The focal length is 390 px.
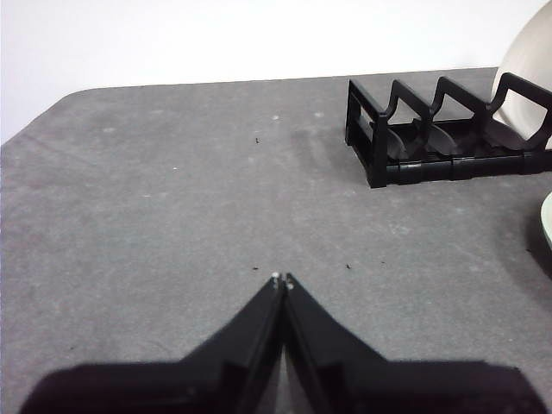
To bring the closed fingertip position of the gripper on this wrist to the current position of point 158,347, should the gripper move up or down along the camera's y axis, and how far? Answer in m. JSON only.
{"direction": "down", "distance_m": 0.062}

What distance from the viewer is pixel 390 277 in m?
0.29

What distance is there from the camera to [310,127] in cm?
54.0

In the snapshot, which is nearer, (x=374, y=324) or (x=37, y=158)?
(x=374, y=324)

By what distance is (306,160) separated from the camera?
456 millimetres

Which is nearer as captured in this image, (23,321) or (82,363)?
(82,363)

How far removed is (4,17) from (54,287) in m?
0.58

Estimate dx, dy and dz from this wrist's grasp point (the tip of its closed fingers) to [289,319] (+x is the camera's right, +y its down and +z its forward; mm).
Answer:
(2, 3, -28)

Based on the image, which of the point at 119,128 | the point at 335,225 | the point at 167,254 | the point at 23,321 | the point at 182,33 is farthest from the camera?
the point at 182,33

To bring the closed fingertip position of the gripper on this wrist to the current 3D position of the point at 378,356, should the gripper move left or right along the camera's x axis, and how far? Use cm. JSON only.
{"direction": "right", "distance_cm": 2.0}

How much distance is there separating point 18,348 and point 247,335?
9.47 inches

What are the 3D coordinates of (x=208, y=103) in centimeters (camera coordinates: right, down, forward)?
(-11.9, -16.7, 63.1)

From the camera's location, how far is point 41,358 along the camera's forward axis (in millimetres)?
247

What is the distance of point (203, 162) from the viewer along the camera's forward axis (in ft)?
1.50

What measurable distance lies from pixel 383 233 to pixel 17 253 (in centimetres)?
31.2

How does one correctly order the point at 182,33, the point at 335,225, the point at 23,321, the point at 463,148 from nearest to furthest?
the point at 23,321 → the point at 335,225 → the point at 463,148 → the point at 182,33

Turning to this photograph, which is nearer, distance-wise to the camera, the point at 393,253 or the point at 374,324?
the point at 374,324

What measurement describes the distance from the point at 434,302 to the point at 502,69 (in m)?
0.37

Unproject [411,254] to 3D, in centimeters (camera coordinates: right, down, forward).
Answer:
(10.4, 3.8, 31.6)

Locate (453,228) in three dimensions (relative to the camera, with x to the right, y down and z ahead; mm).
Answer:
(148, 19, 341)

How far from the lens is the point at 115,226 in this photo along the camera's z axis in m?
0.36

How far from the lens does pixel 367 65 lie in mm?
736

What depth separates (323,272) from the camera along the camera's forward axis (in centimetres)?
30.1

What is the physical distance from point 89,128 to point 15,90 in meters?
0.27

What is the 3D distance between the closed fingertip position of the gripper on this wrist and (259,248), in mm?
195

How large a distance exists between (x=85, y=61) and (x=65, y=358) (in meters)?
0.60

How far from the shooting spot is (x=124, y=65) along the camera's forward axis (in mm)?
697
